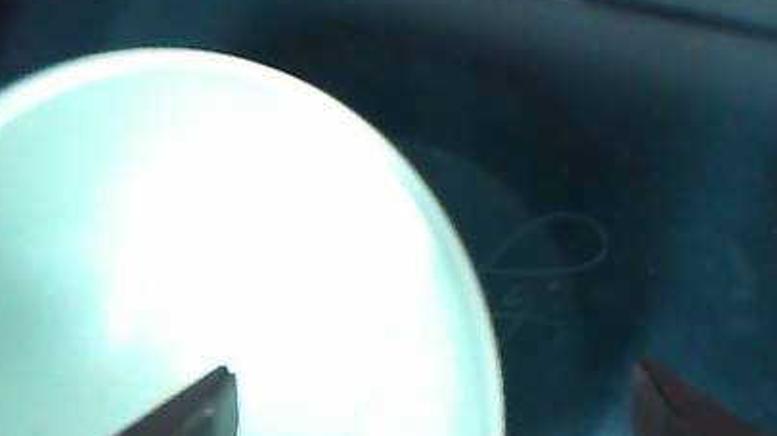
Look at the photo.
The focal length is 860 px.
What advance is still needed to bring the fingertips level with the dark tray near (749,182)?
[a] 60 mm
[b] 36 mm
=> a
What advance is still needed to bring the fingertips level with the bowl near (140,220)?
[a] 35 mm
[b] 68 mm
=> b
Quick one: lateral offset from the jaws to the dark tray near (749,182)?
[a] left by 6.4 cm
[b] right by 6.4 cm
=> b
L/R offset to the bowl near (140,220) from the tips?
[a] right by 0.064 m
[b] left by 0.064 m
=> b
